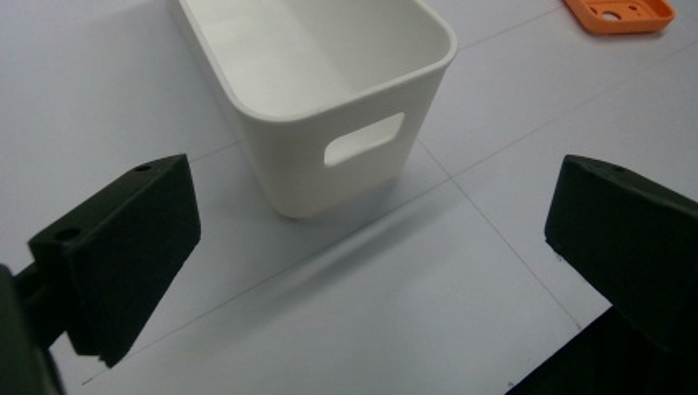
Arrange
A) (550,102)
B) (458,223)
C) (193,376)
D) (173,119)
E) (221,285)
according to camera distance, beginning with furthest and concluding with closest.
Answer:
(550,102) → (173,119) → (458,223) → (221,285) → (193,376)

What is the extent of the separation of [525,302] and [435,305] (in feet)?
0.16

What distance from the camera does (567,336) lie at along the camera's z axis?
0.602 feet

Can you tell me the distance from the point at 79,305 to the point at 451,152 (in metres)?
0.22

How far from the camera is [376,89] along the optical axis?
0.13m

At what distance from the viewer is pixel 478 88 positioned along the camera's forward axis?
268 mm

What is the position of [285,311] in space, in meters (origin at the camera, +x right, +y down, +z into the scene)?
(-0.033, 0.058, 0.183)

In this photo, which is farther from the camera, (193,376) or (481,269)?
(481,269)

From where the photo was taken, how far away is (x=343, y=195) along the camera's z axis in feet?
0.66

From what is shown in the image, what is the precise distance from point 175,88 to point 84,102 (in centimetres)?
6.0

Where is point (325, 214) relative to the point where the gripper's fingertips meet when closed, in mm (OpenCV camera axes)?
(-19, 15, 103)

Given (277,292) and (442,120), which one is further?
(442,120)

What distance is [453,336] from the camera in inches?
7.10

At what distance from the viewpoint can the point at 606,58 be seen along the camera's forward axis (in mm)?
291

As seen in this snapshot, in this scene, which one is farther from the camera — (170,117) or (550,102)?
(550,102)

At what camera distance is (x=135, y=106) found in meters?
0.24

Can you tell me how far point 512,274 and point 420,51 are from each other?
0.423ft

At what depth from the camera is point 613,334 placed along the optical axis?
18.4cm

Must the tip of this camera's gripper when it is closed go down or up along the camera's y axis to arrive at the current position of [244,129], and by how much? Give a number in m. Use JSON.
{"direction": "up", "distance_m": 0.022}

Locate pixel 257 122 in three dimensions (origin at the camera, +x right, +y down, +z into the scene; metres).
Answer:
(-0.033, -0.027, 0.127)

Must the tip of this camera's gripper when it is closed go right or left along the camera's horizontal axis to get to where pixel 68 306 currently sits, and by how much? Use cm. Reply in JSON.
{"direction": "left", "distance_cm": 4.9}

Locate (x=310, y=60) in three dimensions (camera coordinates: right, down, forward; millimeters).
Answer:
(-30, -106, 273)

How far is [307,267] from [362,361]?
0.06m

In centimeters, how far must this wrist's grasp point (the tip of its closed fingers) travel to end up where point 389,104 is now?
5.2

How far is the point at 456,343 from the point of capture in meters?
0.18

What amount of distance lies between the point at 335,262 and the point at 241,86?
14.8cm

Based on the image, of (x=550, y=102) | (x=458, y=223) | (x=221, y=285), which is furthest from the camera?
(x=550, y=102)
